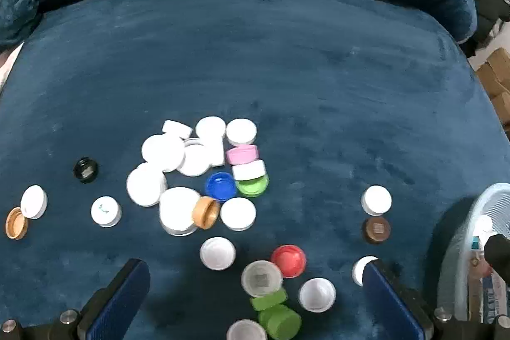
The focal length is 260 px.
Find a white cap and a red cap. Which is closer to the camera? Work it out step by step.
White cap: pixel (376, 200), depth ~ 24.4 cm
Red cap: pixel (288, 260), depth ~ 21.6 cm
Compare the depths: 21.6 < 24.4
Closer: red cap
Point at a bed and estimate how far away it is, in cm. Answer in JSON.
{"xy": [301, 69], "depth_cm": 30.4}
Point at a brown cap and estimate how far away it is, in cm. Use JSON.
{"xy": [376, 229], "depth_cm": 23.2}
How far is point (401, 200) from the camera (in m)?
0.253
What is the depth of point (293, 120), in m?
0.275
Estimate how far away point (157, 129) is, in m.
0.259
